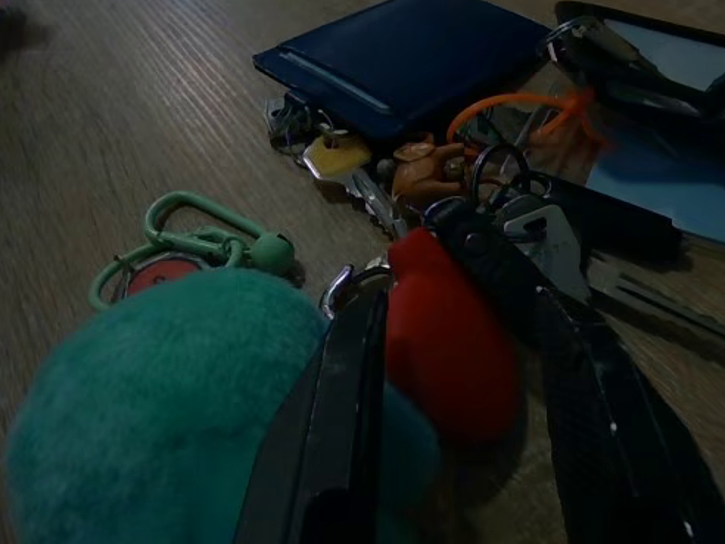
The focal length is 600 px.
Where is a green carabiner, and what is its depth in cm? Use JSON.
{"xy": [187, 230], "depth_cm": 19.4}
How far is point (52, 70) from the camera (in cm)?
26.4
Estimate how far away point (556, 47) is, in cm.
20.9
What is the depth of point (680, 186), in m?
0.200
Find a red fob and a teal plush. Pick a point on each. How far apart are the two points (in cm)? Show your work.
Red fob: pixel (447, 342), depth ≈ 13.5 cm
Teal plush: pixel (167, 429), depth ≈ 9.8 cm
Gap in the image plane ≈ 4.8 cm
Depth gap = 13.5 - 9.8 = 3.7 cm
Total distance = √(gap in the image plane² + depth gap²) = √(4.8² + 3.7²) = 6.1 cm
